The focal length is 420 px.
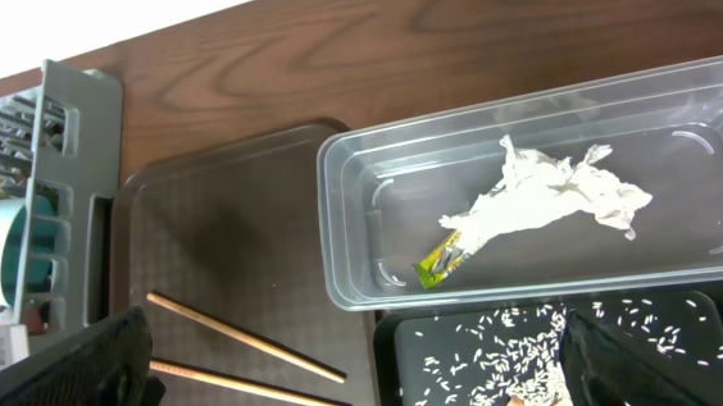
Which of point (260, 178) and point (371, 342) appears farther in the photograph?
point (260, 178)

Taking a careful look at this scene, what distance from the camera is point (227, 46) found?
0.499 m

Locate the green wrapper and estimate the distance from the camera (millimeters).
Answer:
[442,261], 342 millimeters

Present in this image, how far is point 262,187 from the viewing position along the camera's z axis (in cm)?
44.5

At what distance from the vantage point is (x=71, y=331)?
16.59 inches

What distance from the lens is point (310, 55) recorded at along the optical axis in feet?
1.519

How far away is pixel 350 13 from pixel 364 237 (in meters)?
0.257

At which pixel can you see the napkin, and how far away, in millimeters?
(546, 192), 316 millimeters

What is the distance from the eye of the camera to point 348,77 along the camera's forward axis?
1.457 ft

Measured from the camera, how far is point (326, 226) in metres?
0.307

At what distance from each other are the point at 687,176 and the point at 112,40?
26.57 inches

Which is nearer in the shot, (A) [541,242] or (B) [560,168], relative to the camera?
(B) [560,168]

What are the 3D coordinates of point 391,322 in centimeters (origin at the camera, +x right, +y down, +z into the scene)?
(2.7, 10.7, 37.8)

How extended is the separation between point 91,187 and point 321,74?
0.969 feet

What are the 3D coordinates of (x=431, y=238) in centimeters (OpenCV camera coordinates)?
(6.3, 3.2, 38.0)

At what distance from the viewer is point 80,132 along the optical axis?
466 mm

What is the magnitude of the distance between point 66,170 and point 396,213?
1.189ft

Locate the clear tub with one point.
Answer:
(367, 182)

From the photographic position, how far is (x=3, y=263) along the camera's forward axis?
1.239 ft
